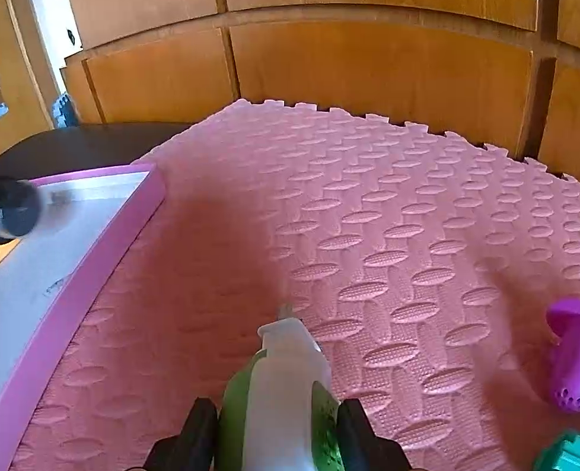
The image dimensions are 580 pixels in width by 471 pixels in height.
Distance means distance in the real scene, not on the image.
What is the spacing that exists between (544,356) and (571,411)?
35 millimetres

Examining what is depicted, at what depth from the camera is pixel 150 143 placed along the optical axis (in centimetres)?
49.0

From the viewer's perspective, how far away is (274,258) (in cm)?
22.6

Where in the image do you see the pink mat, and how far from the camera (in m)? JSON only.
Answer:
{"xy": [403, 229], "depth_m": 0.239}

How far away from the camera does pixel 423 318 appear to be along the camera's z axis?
0.182 meters

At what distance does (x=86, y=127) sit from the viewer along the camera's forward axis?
0.684 metres

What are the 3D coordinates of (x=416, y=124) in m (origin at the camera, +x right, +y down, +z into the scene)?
(0.139, -0.129, 0.382)

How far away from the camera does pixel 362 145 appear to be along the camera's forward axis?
341 mm

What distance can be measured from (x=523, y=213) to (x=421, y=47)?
0.662 ft

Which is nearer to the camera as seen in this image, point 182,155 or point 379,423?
point 379,423

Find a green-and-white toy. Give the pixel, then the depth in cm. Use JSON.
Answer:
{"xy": [284, 431], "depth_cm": 9.3}

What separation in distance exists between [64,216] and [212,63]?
313mm

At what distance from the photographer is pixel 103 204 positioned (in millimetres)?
290

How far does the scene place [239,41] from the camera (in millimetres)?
437

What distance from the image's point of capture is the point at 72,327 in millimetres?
182

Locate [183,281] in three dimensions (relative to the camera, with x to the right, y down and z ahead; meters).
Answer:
(-0.065, 0.027, 0.216)

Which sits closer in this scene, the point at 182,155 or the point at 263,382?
the point at 263,382

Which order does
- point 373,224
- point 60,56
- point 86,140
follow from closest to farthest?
point 373,224 → point 86,140 → point 60,56

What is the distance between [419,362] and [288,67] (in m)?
0.390
